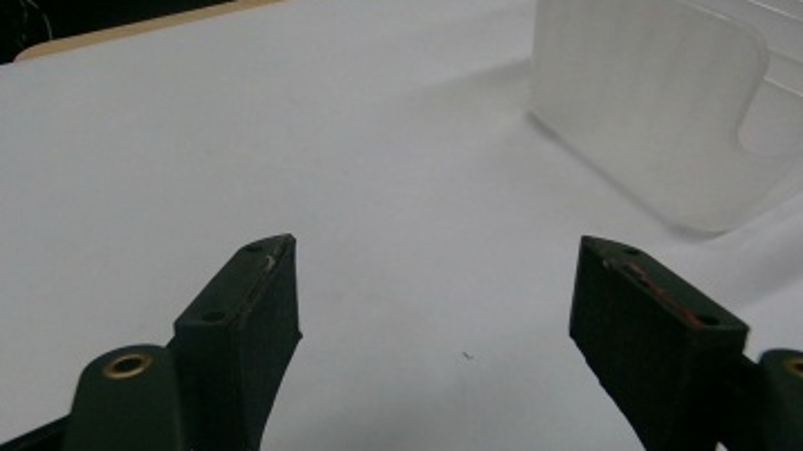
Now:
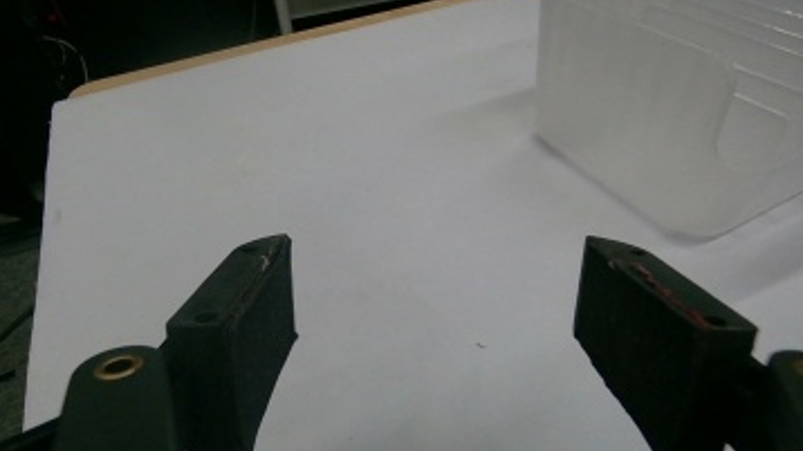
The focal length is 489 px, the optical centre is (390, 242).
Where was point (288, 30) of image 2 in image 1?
out of view
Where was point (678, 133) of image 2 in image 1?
[693, 118]
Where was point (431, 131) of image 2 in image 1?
[416, 107]
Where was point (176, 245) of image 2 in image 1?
[128, 235]
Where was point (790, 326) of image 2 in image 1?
out of view
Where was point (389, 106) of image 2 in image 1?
[370, 78]
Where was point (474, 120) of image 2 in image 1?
[463, 95]
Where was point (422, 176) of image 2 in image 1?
[406, 158]
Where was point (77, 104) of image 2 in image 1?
[22, 69]
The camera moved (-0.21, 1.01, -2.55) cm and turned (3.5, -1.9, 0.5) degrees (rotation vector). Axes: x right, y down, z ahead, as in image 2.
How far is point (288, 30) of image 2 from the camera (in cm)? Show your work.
Match in image 1: out of view, so can't triangulate
Depth by eye: about 158.7 cm
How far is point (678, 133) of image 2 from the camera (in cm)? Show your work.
Match in image 1: (693, 118)
Lens distortion: small
Without the rotation = (693, 118) rotated by (-3.5, 1.9, -0.5) degrees = (711, 144)
Shift in x = 711 - 678 = 33 px
Pixels from centre = 711 - 390 = 321 px
Depth = (focal length * move right - pixels from centre * move ahead) / shift = (489 * (-0.21) - 321 * (-2.55)) / 33 = (-102.69 - (-818.55)) / 33 = 715.86 / 33 = 21.7 cm
